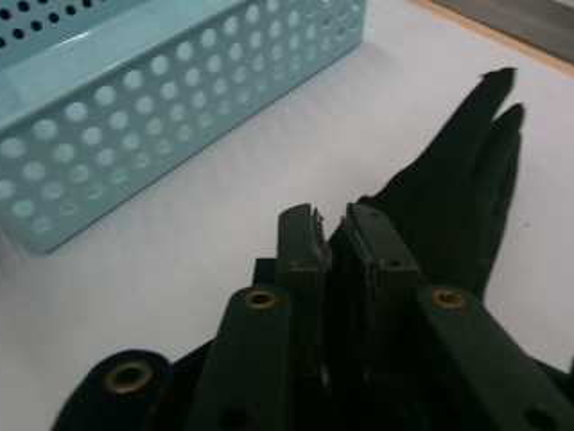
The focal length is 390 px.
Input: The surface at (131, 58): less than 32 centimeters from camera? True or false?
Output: True.
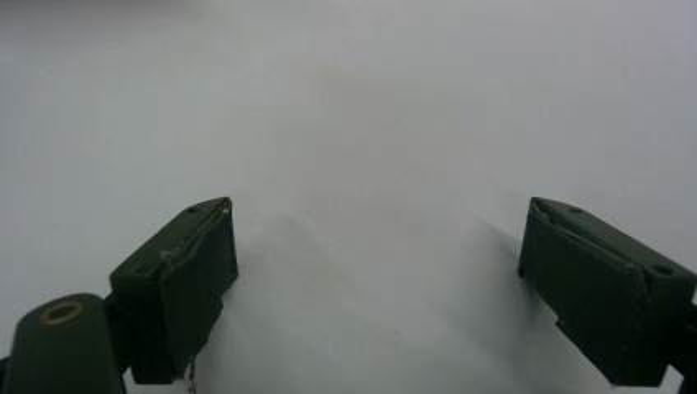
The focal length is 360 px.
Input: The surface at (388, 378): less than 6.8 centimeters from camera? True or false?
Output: False.
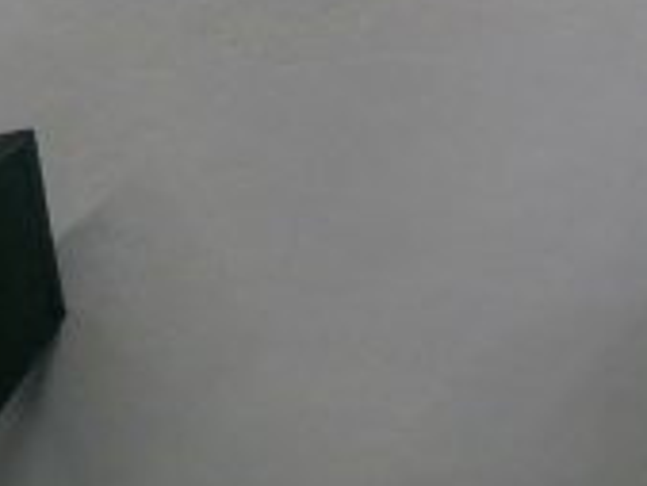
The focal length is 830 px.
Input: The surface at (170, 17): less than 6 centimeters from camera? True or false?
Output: False.
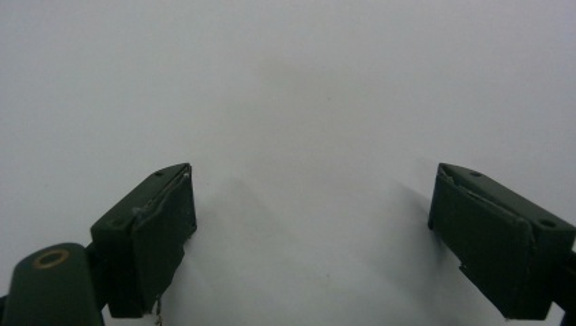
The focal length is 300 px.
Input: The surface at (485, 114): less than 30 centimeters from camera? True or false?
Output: True.
